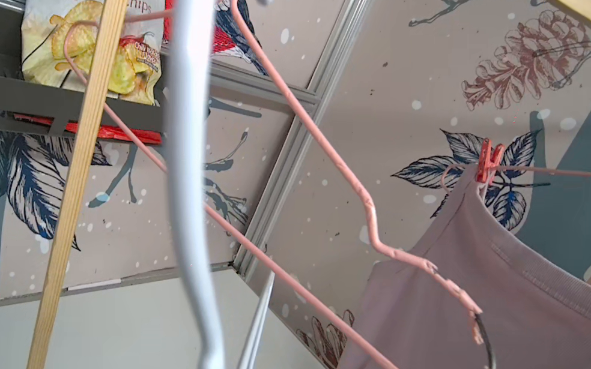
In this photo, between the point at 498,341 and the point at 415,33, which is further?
the point at 415,33

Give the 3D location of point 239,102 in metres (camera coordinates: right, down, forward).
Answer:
(-0.116, -0.156, 0.812)

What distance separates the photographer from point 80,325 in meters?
0.595

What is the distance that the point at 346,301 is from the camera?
0.889 m

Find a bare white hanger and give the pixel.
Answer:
(184, 131)

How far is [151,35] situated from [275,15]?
1.097 feet

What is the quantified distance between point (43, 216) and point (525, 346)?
0.655m

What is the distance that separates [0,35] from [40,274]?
40.9 centimetres

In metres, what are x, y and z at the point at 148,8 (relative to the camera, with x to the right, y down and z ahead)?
(-0.178, -0.202, 0.459)

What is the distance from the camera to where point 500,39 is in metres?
0.744

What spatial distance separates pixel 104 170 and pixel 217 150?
0.826 ft

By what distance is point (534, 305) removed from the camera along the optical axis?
1.587 feet

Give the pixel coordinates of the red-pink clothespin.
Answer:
(488, 161)

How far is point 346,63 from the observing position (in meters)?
0.893

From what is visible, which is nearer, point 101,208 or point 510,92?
point 101,208

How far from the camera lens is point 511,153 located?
28.94 inches

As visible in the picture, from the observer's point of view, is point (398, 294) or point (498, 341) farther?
point (398, 294)

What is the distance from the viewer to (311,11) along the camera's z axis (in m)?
0.812

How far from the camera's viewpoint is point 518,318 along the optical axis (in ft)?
1.624
